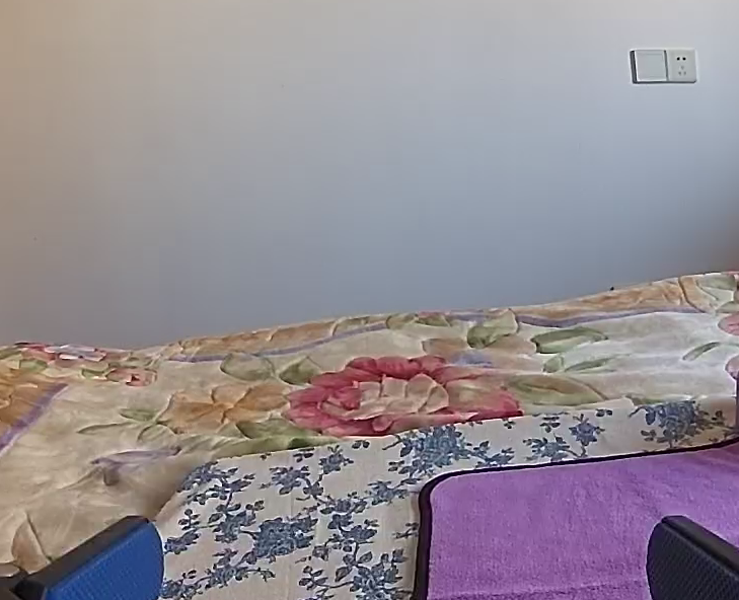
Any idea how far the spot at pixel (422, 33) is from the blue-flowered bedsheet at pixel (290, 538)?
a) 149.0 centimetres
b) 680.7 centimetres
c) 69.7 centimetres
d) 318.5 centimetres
a

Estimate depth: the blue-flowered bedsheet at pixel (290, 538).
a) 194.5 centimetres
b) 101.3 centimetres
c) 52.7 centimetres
c

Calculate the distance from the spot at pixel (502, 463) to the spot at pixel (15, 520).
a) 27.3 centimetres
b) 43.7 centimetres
b

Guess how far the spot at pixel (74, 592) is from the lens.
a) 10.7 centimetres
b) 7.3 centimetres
a

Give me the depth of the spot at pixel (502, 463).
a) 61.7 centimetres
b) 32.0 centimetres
a

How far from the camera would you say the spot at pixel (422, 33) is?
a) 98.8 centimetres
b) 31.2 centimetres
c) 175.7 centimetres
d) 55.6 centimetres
c

